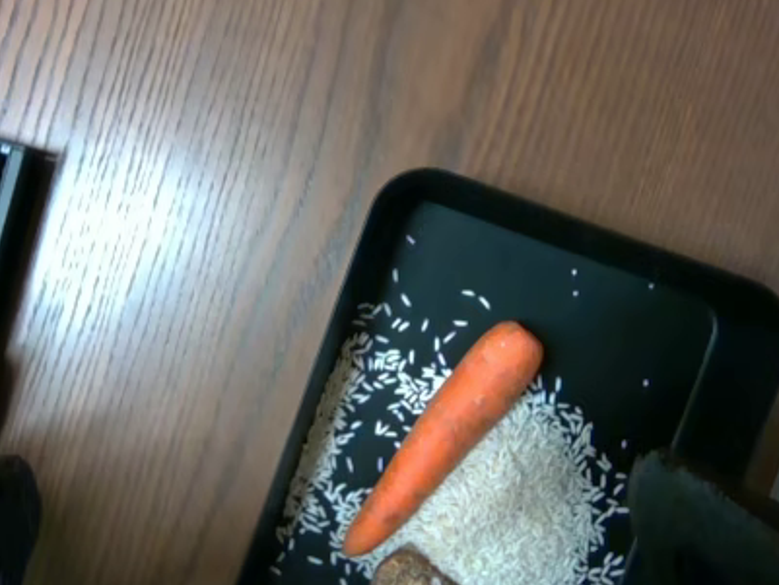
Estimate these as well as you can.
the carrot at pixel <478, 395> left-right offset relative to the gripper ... 6cm to the right
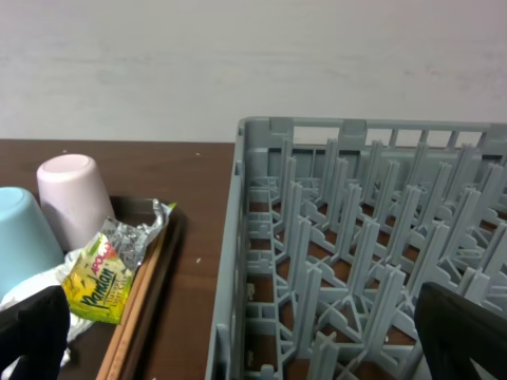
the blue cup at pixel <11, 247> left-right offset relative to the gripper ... 19cm to the left
